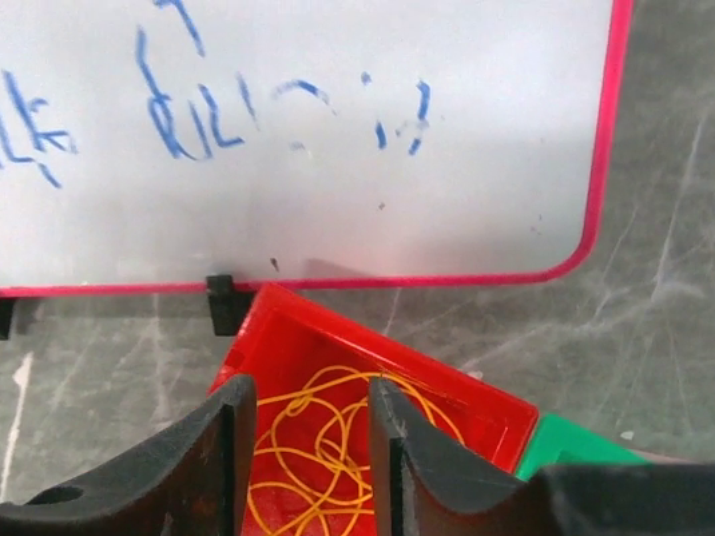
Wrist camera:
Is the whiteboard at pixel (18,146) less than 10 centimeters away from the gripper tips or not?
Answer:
No
